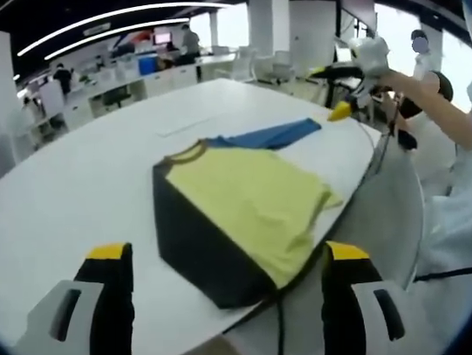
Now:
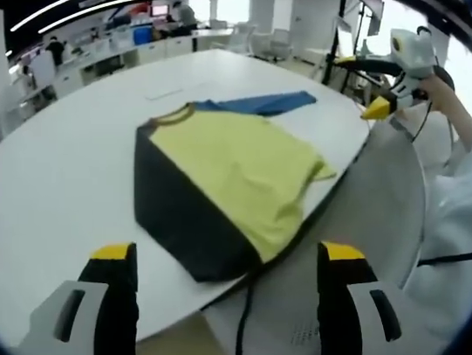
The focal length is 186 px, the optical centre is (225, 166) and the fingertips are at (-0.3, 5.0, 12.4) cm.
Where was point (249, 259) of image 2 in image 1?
[265, 287]
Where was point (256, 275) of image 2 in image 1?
[272, 302]
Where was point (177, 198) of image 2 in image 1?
[196, 236]
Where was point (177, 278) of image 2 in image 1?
[200, 305]
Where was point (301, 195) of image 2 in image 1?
[310, 225]
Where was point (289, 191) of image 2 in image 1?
[299, 223]
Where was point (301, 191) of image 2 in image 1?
[310, 221]
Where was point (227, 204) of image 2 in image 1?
[242, 238]
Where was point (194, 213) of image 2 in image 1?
[213, 249]
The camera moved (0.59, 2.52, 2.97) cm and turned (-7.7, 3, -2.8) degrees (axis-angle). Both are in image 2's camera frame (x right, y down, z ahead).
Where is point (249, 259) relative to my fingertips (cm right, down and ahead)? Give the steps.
In image 1: (265, 287)
Lens distortion: too large to triangulate
Depth ≈ 22.0 cm
Right of the camera ≈ 3.1 cm
Down from the camera ≈ 12.1 cm
From the fingertips = (right, down, depth) - fingertips = (3.1, 12.1, 22.0) - (-0.3, 5.0, 12.4) = (3.4, 7.1, 9.6) cm
Between the fingers? no
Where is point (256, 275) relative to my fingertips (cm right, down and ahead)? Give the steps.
In image 1: (272, 302)
Lens distortion: too large to triangulate
Depth ≈ 21.6 cm
Right of the camera ≈ 4.2 cm
Down from the camera ≈ 14.7 cm
From the fingertips = (right, down, depth) - fingertips = (4.2, 14.7, 21.6) - (-0.3, 5.0, 12.4) = (4.5, 9.7, 9.2) cm
Between the fingers? no
